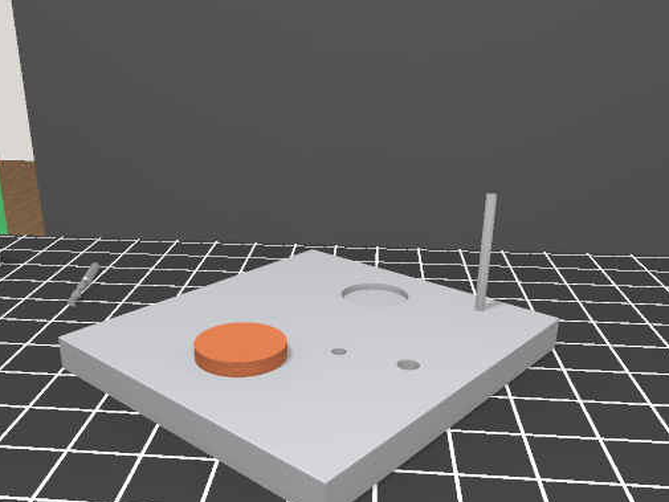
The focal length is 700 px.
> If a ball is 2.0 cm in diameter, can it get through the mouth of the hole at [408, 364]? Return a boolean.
false
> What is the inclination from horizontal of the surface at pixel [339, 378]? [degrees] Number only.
0
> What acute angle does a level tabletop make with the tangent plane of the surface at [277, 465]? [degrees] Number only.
89
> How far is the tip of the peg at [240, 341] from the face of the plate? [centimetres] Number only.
0.7
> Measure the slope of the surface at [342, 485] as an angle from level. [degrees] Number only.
90
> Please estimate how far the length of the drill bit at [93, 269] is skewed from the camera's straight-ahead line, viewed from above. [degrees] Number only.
6
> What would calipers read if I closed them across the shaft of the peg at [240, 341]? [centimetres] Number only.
3.9
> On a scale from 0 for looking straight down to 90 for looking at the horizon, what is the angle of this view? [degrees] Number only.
72
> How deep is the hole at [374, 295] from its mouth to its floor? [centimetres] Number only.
0.4
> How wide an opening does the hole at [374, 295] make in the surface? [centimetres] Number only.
3.5
